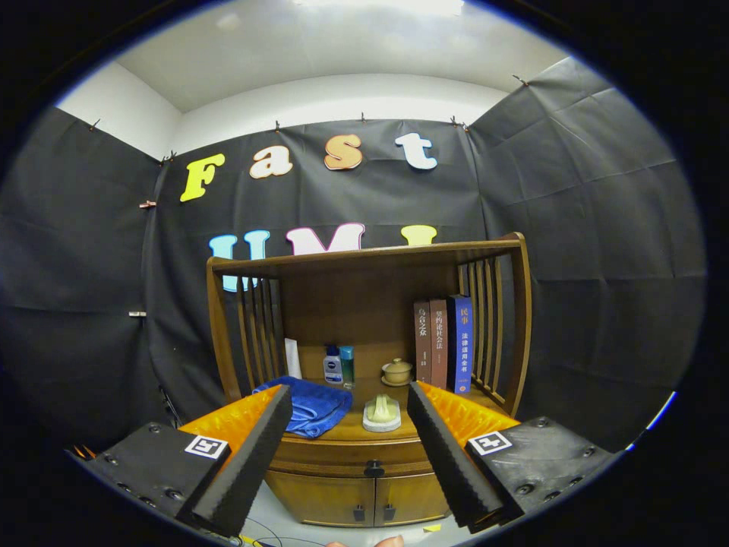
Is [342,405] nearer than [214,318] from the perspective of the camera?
No

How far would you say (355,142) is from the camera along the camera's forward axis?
114.5 cm

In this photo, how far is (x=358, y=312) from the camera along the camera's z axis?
69.7 centimetres

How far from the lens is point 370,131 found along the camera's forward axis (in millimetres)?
1161

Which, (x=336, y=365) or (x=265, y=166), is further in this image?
(x=265, y=166)

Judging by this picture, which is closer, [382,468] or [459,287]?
[382,468]

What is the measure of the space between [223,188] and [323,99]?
96.7cm

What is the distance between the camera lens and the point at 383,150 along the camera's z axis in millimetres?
1137

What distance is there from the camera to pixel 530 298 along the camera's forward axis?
0.357 m

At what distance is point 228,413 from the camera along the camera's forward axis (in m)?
0.090

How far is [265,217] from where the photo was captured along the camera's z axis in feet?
3.513

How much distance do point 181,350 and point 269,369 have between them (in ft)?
2.711

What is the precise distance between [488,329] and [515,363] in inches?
5.60

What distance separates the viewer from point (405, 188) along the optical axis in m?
1.106

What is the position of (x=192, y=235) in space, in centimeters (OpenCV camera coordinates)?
(-86.7, -23.2, 103.5)

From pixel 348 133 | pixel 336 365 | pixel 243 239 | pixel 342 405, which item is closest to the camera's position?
pixel 342 405

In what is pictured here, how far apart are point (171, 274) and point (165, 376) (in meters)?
0.632

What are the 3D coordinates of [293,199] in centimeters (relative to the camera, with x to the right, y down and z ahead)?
(-32.8, -40.3, 109.1)

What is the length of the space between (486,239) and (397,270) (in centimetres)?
63.6

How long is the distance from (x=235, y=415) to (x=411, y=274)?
650mm

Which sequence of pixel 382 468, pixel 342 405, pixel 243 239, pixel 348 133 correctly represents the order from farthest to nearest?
pixel 348 133 → pixel 243 239 → pixel 342 405 → pixel 382 468

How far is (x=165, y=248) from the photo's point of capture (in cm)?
100.0

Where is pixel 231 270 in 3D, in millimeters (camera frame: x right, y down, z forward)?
(-239, -8, 403)
